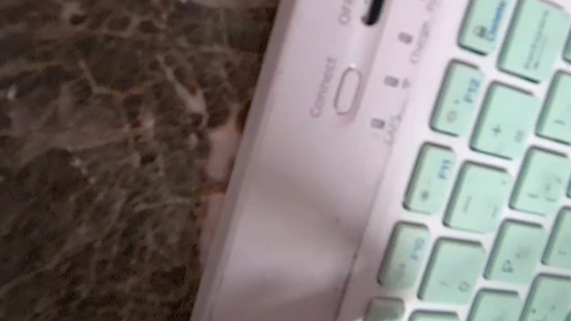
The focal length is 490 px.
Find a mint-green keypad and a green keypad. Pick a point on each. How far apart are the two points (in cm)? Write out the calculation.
Mint-green keypad: pixel (535, 37), depth ≈ 10.9 cm
Green keypad: pixel (511, 110), depth ≈ 11.1 cm
Gap in the image plane ≈ 1.6 cm
Depth gap = 11.1 - 10.9 = 0.2 cm
Distance = √(gap in the image plane² + depth gap²) = √(1.6² + 0.2²) = 1.6 cm
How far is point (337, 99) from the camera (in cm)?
9.5
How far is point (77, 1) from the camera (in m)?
0.080
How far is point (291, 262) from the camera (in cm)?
10.0
